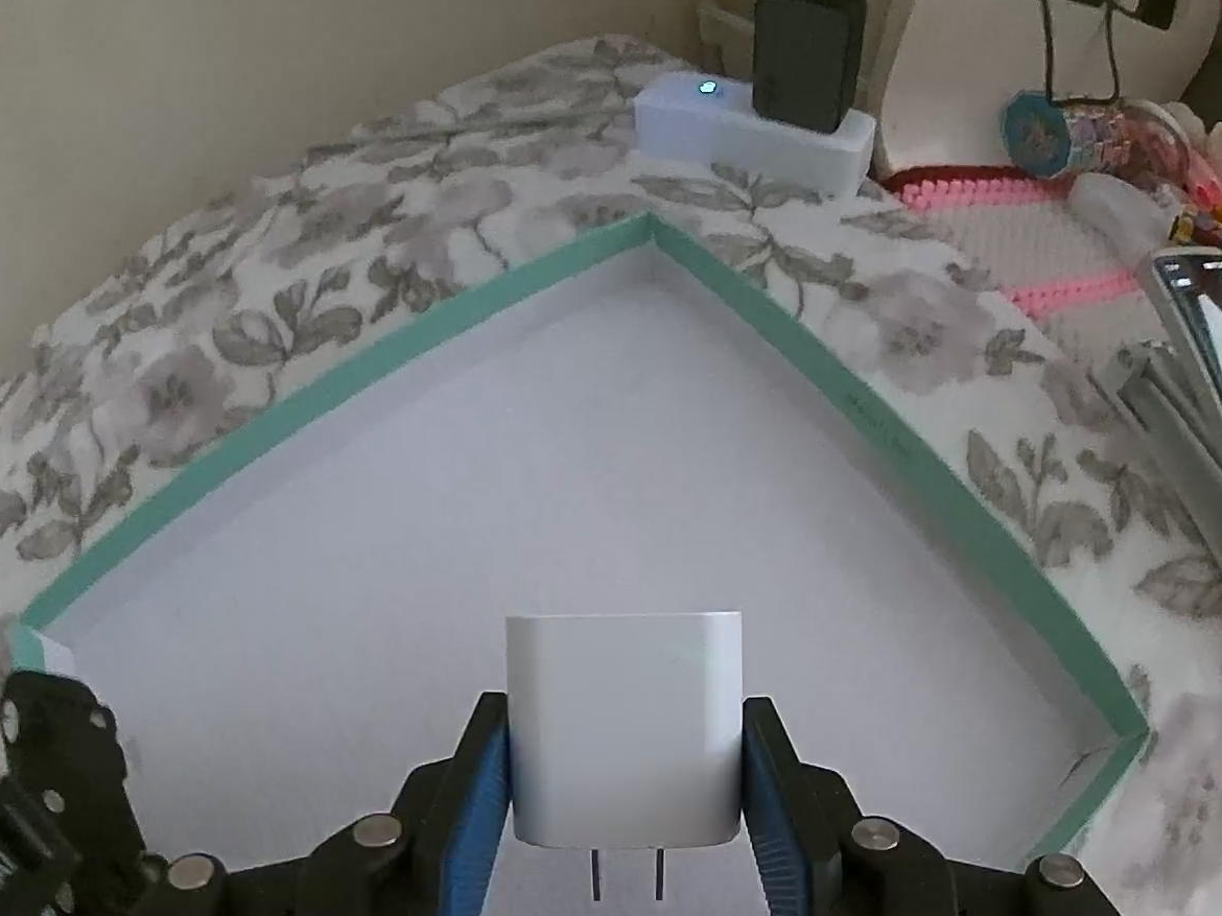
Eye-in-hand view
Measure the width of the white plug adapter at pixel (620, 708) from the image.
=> 0.038 m or so.
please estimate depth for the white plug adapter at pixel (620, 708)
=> The depth is 0.101 m.
